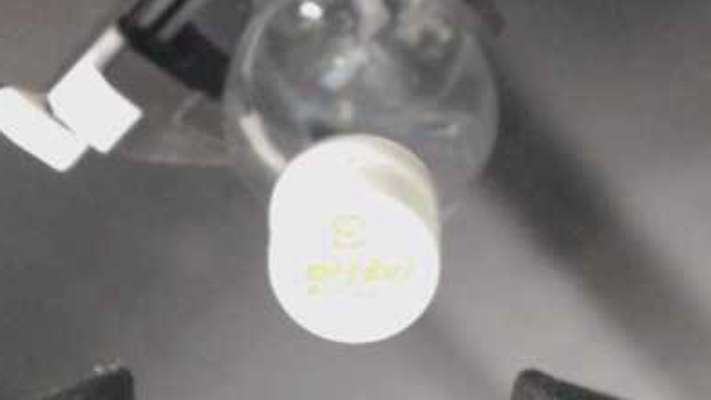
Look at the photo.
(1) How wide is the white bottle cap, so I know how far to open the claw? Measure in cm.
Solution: Around 3.0 centimetres across.
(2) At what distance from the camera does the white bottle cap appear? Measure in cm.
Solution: Roughly 19.8 centimetres from the viewpoint.
